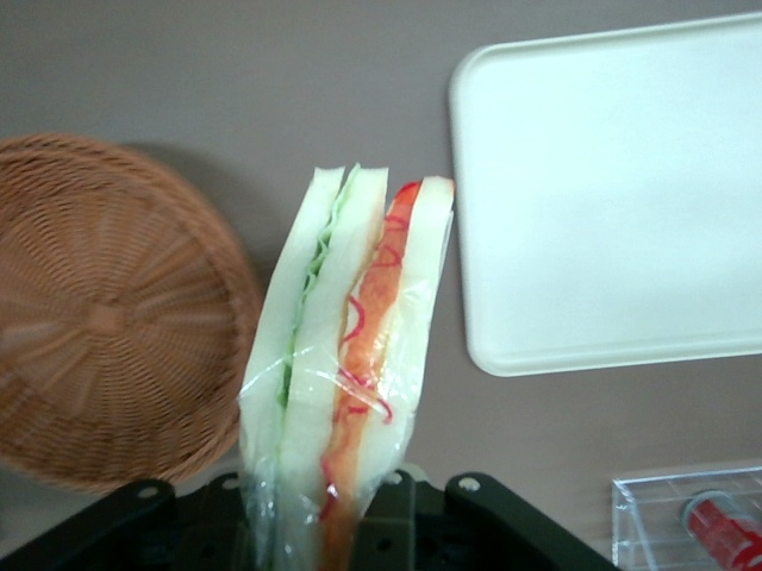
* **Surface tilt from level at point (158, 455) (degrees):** 59
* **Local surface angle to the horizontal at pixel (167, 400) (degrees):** 3
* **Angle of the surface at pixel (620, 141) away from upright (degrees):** 90
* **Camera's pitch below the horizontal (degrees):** 76
